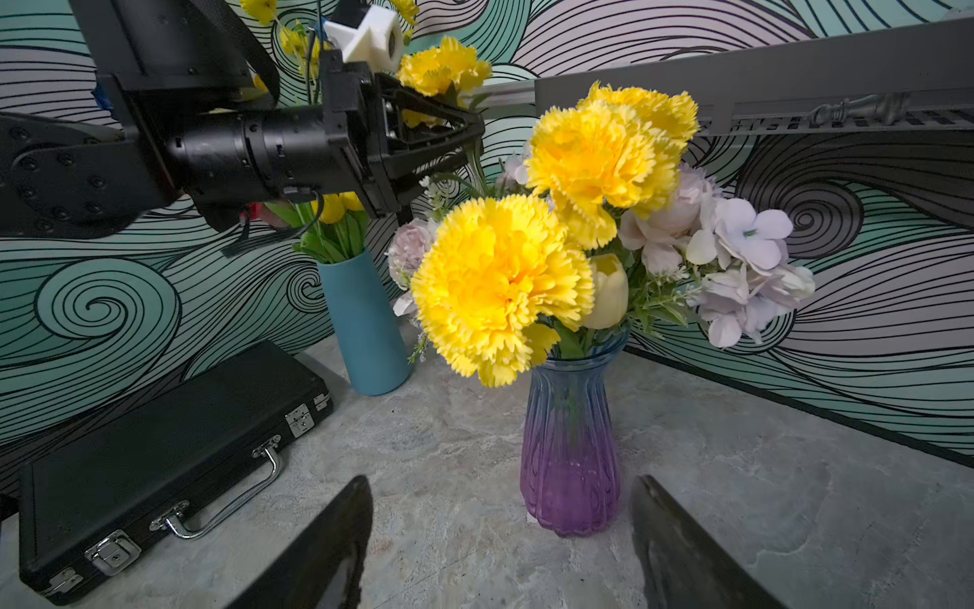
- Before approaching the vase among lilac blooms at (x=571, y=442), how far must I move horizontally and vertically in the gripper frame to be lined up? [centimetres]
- right 6.6 cm and down 15.3 cm
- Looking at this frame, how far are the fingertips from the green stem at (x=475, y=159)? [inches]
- approx. 9.1 in
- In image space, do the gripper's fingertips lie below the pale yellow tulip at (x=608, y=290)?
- yes
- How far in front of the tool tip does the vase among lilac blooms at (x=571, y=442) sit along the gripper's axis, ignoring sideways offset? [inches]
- approx. 6.2 in
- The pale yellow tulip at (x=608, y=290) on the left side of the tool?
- no
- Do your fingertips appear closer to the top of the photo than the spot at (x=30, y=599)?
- yes
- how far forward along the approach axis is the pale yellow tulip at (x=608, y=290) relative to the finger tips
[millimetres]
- approx. 113 mm
